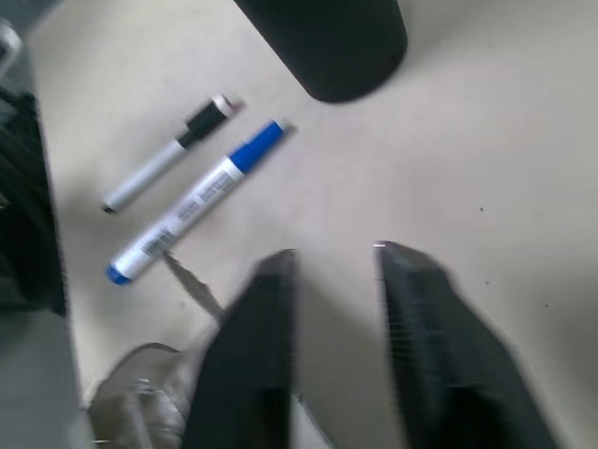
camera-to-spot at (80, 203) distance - 11.7 in
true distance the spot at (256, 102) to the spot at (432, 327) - 8.1 in
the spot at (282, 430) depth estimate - 2.5 in
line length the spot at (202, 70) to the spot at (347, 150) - 5.6 in
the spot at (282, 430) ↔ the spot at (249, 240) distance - 5.8 in
